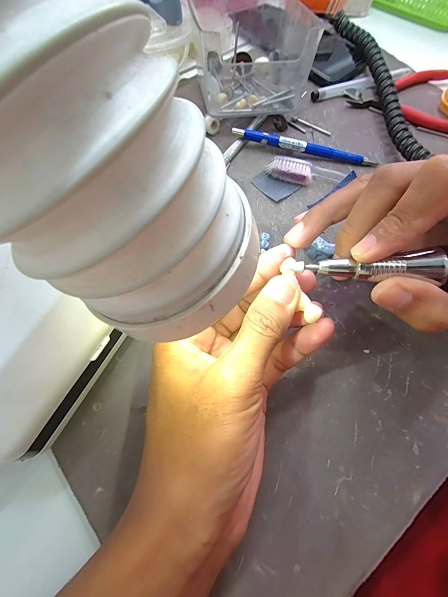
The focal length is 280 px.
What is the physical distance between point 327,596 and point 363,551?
0.096ft

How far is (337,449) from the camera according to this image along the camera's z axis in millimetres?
175

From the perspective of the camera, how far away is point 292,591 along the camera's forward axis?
0.491 ft

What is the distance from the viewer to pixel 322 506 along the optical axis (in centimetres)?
16.4

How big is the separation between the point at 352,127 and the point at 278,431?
0.946 feet

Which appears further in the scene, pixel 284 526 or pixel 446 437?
pixel 446 437

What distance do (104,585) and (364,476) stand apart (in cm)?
14.6

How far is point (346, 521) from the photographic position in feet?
0.531

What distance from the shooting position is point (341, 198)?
145 mm

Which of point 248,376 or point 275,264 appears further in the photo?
point 275,264

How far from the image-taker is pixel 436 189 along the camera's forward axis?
108mm

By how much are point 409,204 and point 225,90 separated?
0.714 feet

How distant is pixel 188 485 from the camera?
0.340 ft

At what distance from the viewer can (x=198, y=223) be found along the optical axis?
6.4cm

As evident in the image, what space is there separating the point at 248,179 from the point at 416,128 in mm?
188

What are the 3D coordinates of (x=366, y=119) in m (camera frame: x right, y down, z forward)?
(0.145, -0.183, 0.287)

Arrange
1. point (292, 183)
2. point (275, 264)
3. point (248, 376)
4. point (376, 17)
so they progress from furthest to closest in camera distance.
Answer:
point (376, 17), point (292, 183), point (275, 264), point (248, 376)

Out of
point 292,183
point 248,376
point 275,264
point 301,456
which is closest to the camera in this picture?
point 248,376

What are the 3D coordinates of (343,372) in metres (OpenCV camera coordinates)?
(0.082, 0.051, 0.194)

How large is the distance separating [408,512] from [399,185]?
7.17 inches

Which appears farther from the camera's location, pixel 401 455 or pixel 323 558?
pixel 401 455

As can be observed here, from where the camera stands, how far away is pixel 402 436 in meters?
0.180

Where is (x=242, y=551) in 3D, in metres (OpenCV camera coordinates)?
(0.010, 0.139, 0.155)
